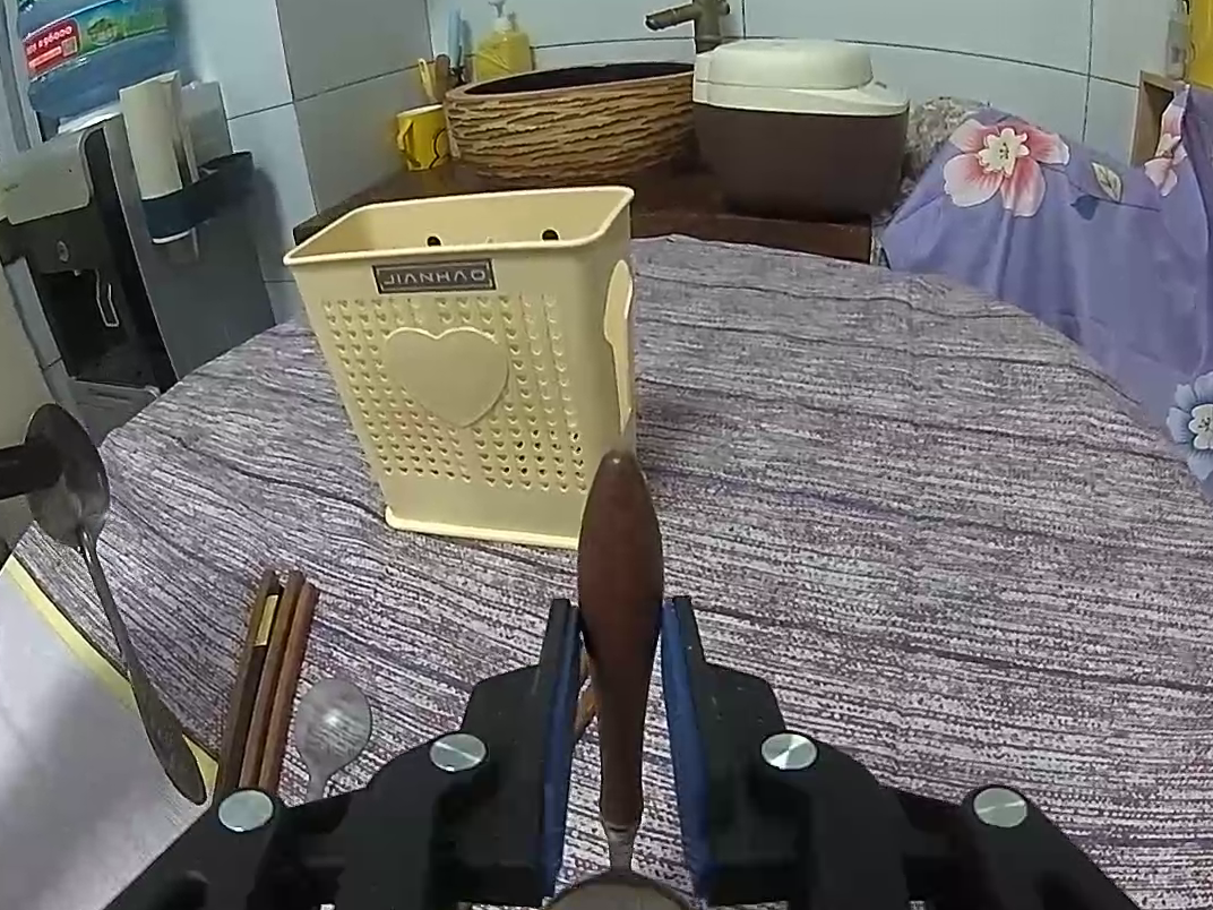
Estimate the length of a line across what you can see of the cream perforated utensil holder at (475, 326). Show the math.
Actual size ≈ 16.8 cm
Opposite edges: (459, 195), (461, 535)
Apparent size = √((461 - 459)² + (535 - 195)²) = 340 px
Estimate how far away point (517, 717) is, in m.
0.09
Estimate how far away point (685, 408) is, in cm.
42.1
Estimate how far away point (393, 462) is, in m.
0.33
